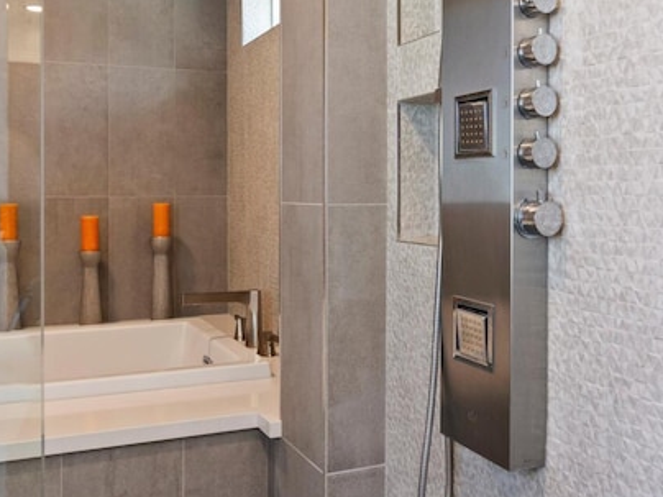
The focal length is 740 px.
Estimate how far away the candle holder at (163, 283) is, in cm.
338.9
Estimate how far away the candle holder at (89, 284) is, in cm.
328.9
